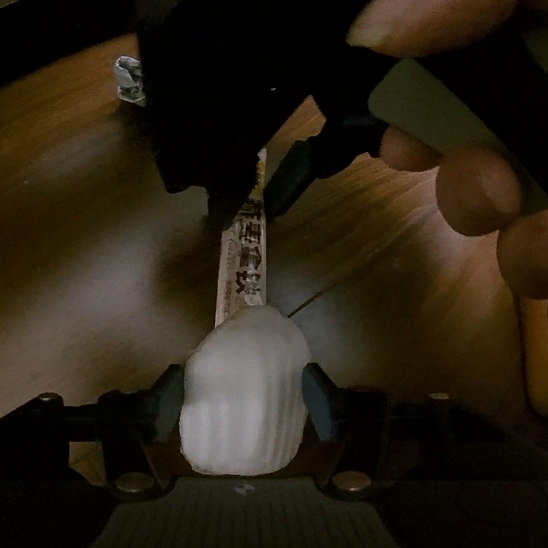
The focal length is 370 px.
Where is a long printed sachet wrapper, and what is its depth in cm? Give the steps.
Position in the image: (243, 262)
Edges: (222, 236), (266, 239)
Size in pixels = √((266 − 222)² + (239 − 236)²) = 44 px
Real size ≈ 2.0 cm
Depth = focal length × real size ÷ size in pixels = 370 × 2.0 ÷ 44 = 16.8 cm
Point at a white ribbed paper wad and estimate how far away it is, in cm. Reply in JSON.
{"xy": [245, 400], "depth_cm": 12.5}
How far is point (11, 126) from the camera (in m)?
0.183
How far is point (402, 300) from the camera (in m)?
0.215
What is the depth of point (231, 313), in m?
0.158
